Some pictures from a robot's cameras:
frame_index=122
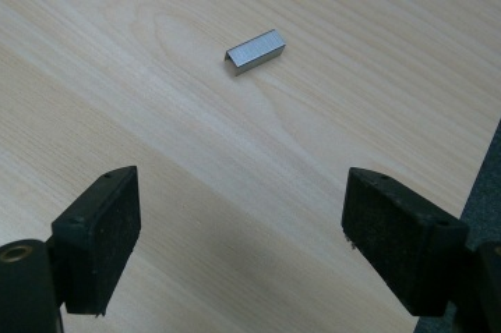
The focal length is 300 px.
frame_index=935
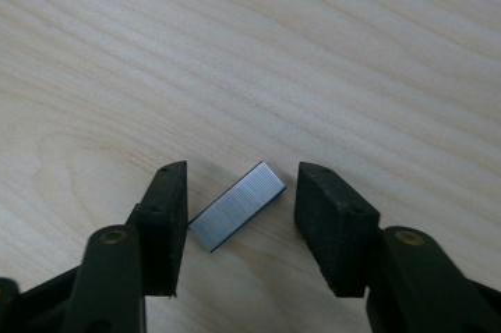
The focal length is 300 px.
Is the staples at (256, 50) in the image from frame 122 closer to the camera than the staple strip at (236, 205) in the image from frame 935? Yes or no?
no
